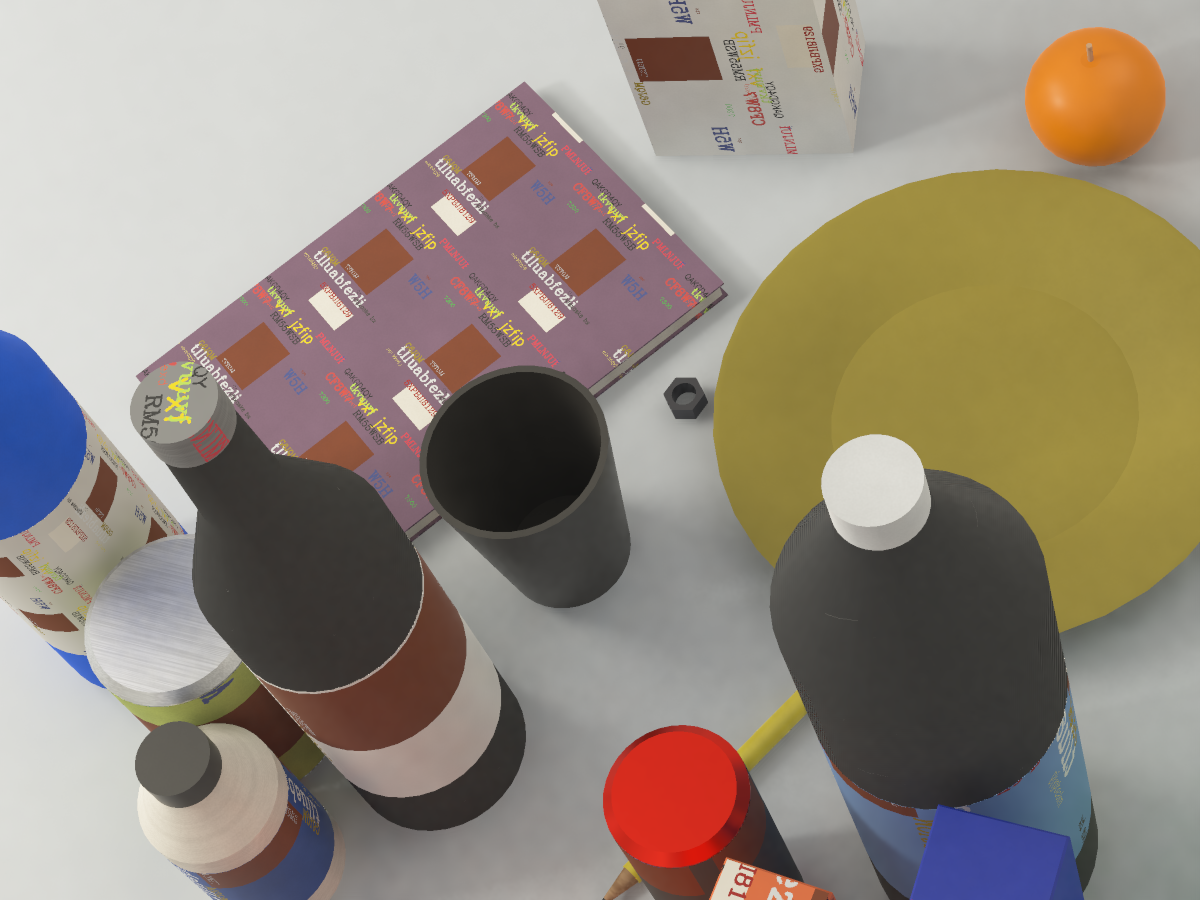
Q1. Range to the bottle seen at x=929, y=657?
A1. 0.793 metres

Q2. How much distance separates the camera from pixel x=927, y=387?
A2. 1.121 metres

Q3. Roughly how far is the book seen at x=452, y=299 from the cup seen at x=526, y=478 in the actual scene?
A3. 0.111 metres

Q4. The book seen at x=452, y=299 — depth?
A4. 1.191 metres

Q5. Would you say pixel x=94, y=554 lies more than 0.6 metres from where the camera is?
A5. yep

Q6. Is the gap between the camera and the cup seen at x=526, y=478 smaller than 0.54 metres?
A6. nope

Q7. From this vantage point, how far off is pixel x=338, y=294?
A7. 1.207 metres

